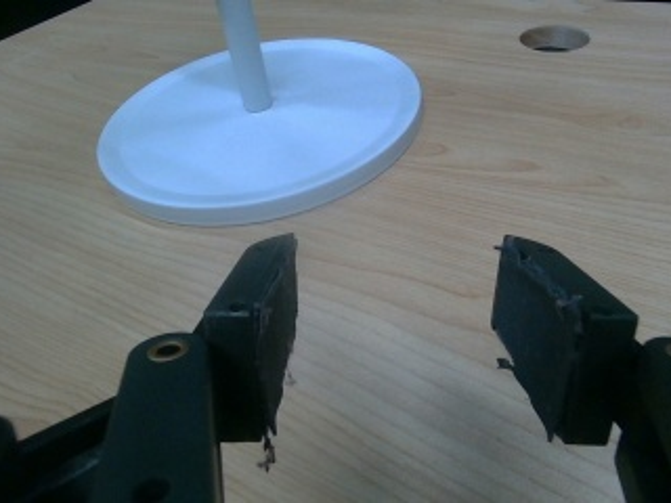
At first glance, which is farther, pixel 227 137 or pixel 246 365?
pixel 227 137

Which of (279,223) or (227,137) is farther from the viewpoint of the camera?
(227,137)

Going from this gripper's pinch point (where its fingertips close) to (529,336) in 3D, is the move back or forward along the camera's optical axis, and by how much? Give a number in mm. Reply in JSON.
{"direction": "back", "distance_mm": 26}

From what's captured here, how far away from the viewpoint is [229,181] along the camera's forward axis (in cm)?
24.6

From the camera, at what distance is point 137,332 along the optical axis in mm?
196

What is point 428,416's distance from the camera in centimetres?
15.3

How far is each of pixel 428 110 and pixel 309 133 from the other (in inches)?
3.16

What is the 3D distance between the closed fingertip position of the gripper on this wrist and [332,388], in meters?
0.070

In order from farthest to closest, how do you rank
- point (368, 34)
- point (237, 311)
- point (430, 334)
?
point (368, 34) > point (430, 334) > point (237, 311)

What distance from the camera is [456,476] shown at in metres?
0.139

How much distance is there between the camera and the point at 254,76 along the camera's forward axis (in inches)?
11.10

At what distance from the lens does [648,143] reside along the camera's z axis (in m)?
0.236

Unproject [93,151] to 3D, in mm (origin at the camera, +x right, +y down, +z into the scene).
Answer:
(-162, -67, 310)

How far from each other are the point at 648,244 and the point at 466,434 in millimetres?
119

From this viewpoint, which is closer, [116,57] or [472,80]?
[472,80]

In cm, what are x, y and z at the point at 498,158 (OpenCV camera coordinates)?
(8.9, -5.1, 24.5)

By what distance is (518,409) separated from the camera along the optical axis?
15.0cm

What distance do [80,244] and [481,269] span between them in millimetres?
203

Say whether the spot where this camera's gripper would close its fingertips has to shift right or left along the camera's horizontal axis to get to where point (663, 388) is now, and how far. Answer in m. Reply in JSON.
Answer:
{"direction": "right", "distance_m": 0.031}

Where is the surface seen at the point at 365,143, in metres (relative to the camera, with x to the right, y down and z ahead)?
(0.017, -0.060, 0.253)

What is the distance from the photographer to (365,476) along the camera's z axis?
0.143 meters

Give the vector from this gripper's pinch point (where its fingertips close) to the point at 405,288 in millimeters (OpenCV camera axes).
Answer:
(17, 9, 80)

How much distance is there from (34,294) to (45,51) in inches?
14.30

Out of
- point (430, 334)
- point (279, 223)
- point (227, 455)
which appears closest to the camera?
point (227, 455)

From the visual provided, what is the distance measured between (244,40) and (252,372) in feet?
0.792

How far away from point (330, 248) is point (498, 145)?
0.383 ft

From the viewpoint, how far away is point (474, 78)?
0.310m
